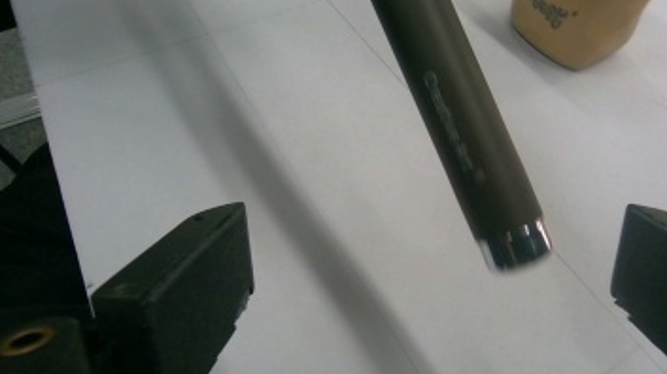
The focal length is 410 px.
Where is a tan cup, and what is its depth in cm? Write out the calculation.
Position in the image: (577, 12)
Endpoints: (513, 22), (637, 22)
Apparent size = 637 − 513 = 124 px
Actual size ≈ 8.0 cm
Distance from the camera = focal length × actual size ÷ apparent size = 410 × 8.0 ÷ 124 = 26.5 cm
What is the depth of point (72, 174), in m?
0.218
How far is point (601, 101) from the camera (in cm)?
27.1
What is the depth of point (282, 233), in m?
0.207
